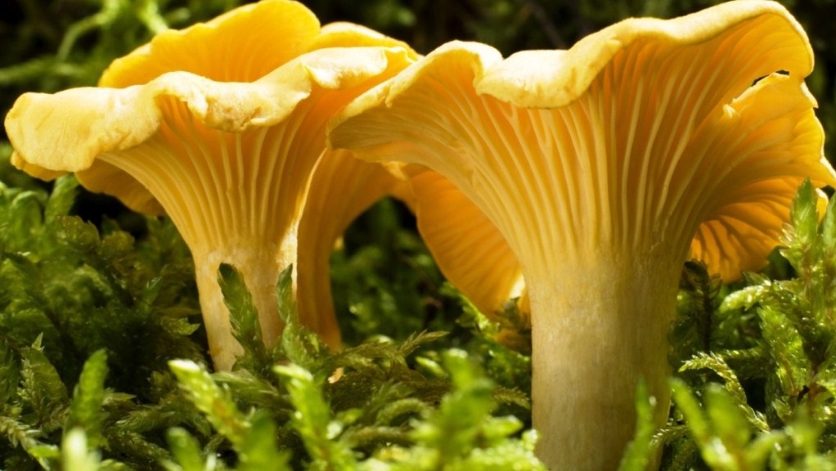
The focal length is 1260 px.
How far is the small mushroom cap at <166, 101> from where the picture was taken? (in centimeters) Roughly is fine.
15 cm
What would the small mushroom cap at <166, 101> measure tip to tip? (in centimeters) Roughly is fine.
5 cm
